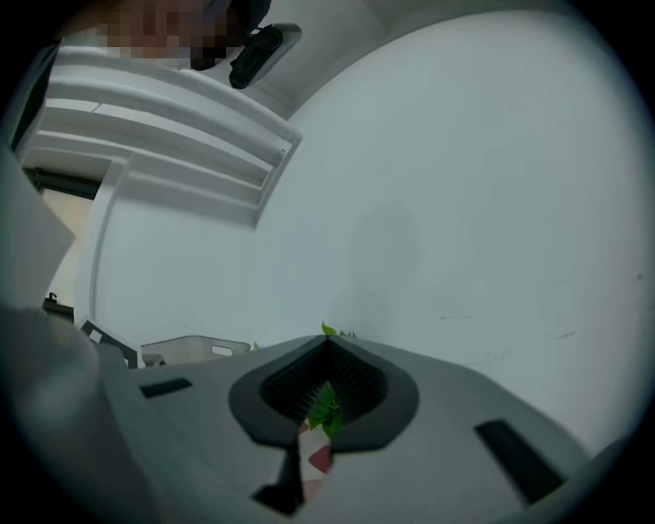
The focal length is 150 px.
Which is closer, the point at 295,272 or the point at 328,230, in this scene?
the point at 328,230

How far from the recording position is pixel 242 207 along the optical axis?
3.347ft

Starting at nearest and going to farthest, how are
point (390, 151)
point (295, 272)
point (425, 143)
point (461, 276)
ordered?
1. point (461, 276)
2. point (425, 143)
3. point (390, 151)
4. point (295, 272)

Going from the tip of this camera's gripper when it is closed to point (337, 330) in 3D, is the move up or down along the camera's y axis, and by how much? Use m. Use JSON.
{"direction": "down", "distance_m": 0.175}

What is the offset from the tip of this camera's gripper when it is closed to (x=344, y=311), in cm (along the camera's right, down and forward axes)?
(5.1, 11.1, 34.9)

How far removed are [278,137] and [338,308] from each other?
130.5 cm

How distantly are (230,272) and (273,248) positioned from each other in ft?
1.225

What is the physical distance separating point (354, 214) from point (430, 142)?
317 millimetres

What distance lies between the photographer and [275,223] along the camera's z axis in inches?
32.85

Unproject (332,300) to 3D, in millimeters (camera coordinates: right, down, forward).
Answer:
(7, 139, 493)

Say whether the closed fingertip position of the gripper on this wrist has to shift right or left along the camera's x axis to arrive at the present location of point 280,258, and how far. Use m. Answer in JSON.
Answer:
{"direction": "left", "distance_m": 0.231}

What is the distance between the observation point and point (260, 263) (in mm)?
891

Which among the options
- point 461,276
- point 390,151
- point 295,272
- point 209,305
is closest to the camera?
point 461,276

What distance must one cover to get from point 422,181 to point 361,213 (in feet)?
0.641

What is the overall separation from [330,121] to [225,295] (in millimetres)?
1157

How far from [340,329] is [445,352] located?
292 mm

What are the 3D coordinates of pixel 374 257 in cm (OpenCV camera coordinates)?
(12.2, 0.0, 42.0)

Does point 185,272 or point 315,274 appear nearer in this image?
point 315,274

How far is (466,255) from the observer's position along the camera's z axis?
0.272 metres

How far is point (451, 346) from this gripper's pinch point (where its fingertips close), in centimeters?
33.7

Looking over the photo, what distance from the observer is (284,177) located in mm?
870

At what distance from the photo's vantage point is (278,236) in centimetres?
78.4

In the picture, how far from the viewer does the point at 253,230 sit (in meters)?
1.059

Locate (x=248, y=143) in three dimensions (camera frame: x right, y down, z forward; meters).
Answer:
(-0.504, -0.701, 0.770)

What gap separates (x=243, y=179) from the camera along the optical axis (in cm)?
104.2

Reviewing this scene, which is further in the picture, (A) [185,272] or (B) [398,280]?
(A) [185,272]

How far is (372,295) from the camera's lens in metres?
0.406
